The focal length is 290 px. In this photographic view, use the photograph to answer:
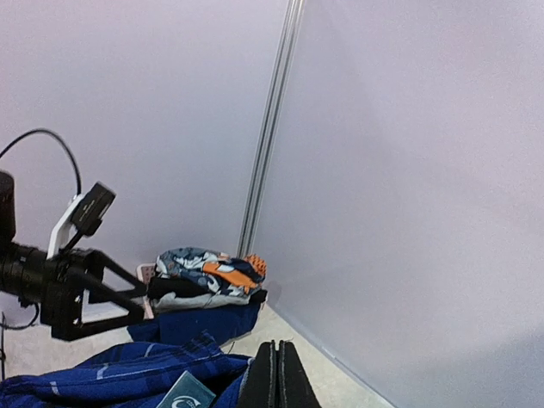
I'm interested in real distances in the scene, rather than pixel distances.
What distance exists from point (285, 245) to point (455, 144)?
49.7cm

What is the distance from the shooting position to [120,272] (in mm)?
315

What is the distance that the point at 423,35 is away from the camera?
0.440 m

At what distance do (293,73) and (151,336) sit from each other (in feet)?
2.321

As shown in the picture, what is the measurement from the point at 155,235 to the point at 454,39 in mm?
786

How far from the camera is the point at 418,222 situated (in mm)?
497

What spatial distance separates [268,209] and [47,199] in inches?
22.30

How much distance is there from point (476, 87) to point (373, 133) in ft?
0.750

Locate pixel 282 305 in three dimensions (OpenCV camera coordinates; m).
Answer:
(0.030, 0.285, 0.797)

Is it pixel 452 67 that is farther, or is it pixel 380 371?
pixel 380 371

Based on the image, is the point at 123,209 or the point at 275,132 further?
the point at 275,132

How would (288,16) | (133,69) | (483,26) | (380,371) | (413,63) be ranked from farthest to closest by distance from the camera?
(288,16), (380,371), (133,69), (413,63), (483,26)

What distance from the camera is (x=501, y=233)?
1.237 ft

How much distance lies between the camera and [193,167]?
2.294 ft

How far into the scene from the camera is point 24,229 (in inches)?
18.53

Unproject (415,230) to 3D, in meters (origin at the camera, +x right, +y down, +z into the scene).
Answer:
(0.267, 0.049, 0.503)

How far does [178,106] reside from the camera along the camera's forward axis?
609 millimetres

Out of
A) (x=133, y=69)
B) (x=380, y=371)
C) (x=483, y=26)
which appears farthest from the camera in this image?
(x=380, y=371)

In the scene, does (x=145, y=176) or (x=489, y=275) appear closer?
(x=489, y=275)

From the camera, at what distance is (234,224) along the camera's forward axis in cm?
86.4

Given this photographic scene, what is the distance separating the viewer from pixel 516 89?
0.330 m

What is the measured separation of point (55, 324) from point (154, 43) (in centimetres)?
54.3

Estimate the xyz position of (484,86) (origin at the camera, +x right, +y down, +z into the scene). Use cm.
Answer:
(35.3, -19.6, 37.4)
